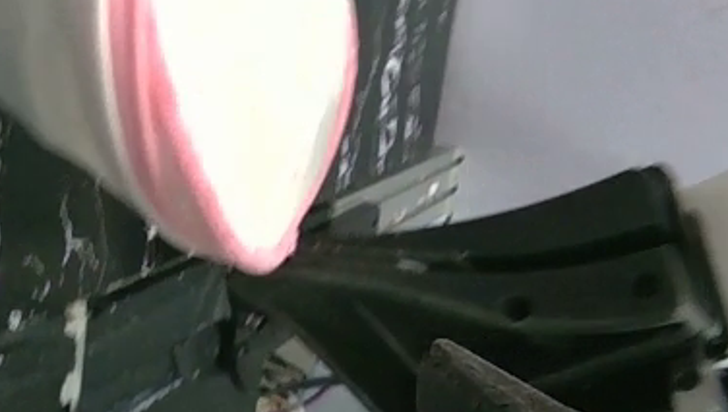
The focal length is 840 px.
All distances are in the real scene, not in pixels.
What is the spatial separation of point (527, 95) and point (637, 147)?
9.7cm

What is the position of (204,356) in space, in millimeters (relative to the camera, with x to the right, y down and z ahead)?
(-91, 86, 467)

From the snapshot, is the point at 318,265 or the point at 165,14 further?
the point at 318,265

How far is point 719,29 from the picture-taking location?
0.688m

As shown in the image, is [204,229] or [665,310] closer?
[204,229]

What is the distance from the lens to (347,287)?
242mm

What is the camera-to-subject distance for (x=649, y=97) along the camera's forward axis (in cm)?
71.6

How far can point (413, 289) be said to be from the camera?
0.241 m

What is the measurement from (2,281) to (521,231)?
0.190m

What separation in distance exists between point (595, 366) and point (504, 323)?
27 millimetres

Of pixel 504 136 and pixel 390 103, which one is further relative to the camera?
pixel 504 136

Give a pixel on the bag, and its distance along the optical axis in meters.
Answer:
[57, 14], 0.139 meters

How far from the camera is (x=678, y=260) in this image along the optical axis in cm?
23.7

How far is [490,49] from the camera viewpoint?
754mm

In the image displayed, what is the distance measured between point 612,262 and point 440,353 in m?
0.114

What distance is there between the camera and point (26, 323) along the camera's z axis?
1.056 ft

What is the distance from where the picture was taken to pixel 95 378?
1.233ft

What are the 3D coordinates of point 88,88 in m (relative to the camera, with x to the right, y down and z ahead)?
(-0.050, -0.022, 0.148)
